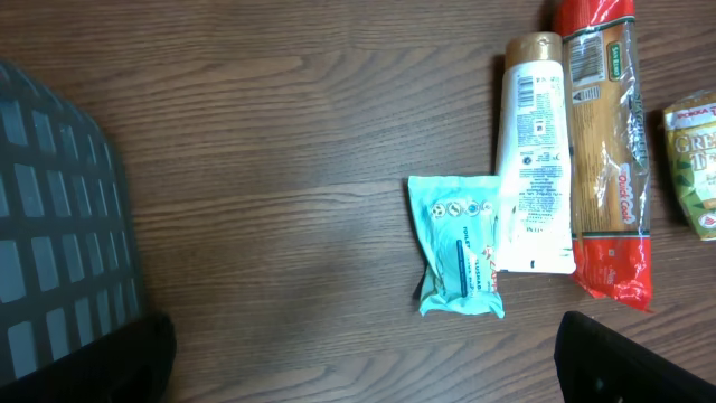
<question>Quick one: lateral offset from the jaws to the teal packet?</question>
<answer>8.7 centimeters to the right</answer>
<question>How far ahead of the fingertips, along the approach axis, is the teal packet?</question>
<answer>19.8 centimeters</answer>
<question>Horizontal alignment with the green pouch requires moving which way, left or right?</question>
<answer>Right</answer>
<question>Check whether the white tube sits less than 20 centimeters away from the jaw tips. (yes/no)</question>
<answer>No</answer>
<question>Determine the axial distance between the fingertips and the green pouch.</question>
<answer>25.6 centimeters</answer>
